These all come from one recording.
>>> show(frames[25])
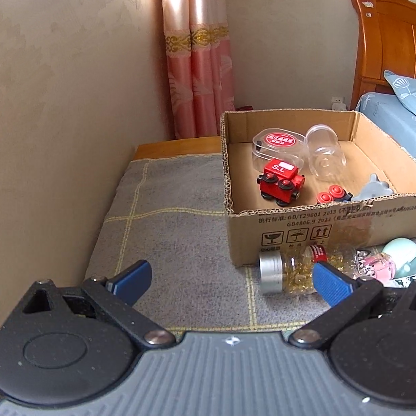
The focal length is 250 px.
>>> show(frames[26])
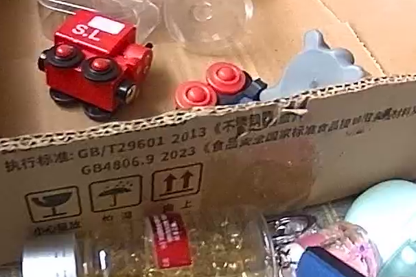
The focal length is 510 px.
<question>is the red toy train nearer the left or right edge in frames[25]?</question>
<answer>Right</answer>
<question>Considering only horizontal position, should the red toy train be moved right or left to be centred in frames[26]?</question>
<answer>Right</answer>
